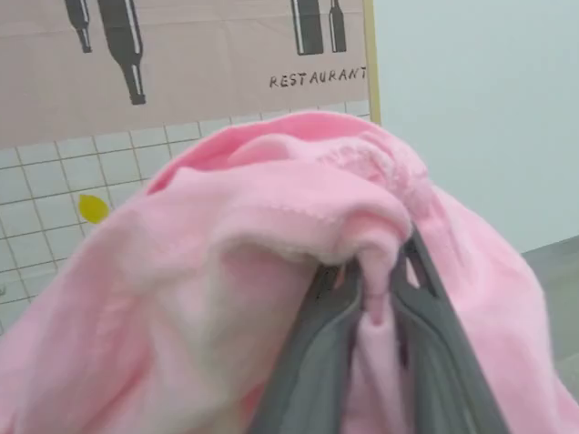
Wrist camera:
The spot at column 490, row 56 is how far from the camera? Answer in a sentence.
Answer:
It's roughly 38.8 inches from the lens.
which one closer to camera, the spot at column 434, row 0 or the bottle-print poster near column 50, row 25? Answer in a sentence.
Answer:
The closer one is the bottle-print poster near column 50, row 25.
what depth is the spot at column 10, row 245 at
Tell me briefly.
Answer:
27.6 inches.
